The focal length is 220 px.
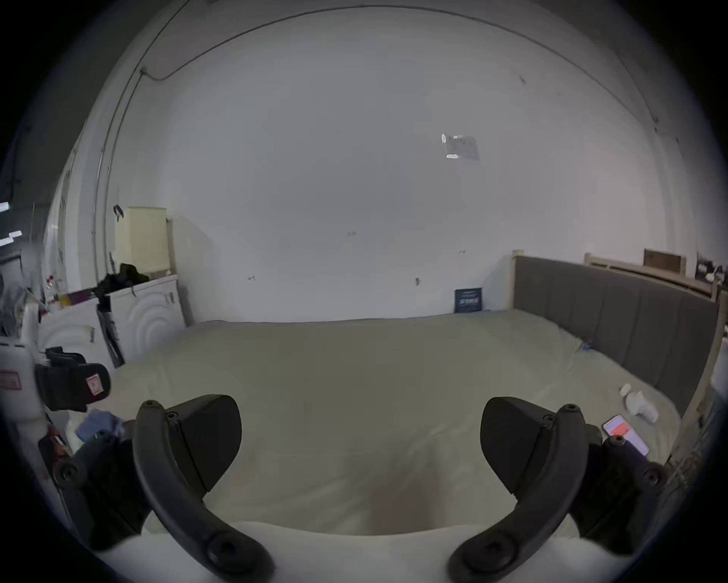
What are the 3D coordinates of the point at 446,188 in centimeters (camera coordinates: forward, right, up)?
(107.1, 46.3, 58.5)

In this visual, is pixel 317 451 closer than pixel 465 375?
Yes

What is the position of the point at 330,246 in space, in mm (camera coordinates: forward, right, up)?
(1163, -187, 252)

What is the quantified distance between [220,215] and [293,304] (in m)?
0.78

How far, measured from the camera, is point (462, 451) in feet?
1.04

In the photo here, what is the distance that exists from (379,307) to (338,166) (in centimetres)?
83.6

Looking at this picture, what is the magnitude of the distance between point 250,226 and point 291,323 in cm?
63.7

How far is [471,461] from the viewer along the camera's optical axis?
0.944 ft

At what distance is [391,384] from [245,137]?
5.223ft

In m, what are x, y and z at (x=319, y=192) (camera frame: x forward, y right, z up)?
(1.101, -0.247, 0.553)

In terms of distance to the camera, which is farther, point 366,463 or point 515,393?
point 515,393

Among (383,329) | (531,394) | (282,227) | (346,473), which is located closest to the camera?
(346,473)

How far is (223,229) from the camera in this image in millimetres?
1162

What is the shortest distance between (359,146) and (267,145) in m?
0.58

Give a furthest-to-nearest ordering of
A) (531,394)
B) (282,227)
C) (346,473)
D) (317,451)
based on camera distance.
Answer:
(282,227)
(531,394)
(317,451)
(346,473)

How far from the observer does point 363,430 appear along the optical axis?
40.8cm

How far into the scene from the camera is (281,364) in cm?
71.0

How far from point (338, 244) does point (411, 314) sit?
22.62 inches

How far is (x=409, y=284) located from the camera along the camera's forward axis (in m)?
1.19

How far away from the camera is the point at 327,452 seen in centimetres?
35.2

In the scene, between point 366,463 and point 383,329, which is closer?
point 366,463

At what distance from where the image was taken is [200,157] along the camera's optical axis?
105.0 centimetres

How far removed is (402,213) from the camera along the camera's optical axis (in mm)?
1112
